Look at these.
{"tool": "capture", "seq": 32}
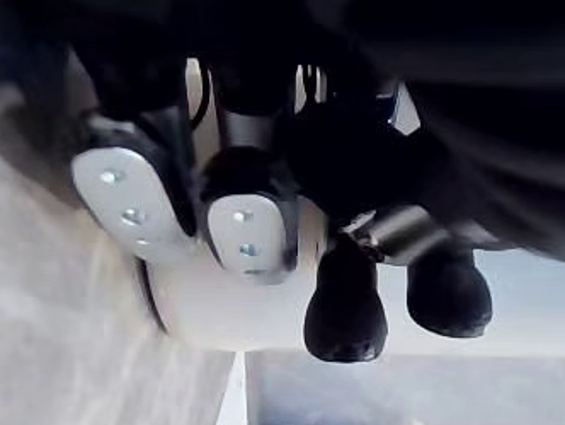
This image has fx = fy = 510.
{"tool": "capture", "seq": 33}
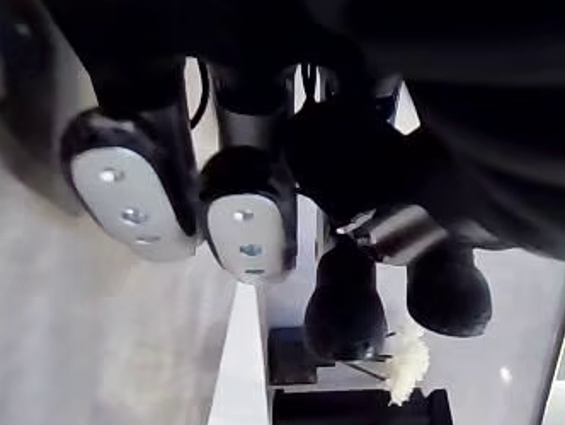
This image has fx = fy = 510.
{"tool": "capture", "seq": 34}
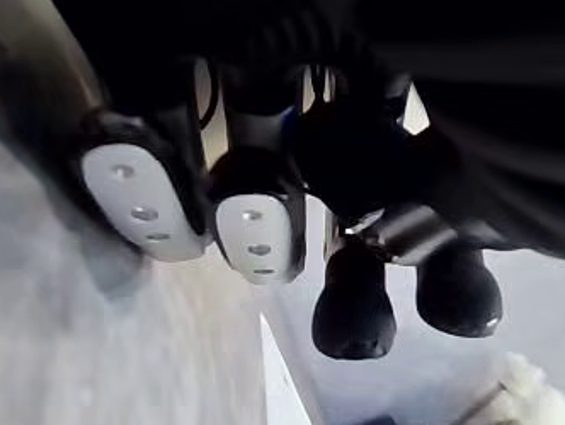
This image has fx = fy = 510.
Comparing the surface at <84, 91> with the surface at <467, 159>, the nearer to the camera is the surface at <467, 159>.
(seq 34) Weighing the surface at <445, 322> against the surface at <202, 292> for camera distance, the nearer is the surface at <445, 322>.
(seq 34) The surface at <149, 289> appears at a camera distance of 123 mm.
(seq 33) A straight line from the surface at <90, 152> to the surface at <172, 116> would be 14 mm long.
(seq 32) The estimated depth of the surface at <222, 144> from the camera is 111 mm.
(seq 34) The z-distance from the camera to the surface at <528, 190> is 63 mm.
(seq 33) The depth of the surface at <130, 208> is 98 mm.
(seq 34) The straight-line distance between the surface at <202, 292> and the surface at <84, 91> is 72 mm.
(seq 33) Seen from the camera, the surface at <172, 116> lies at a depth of 90 mm.
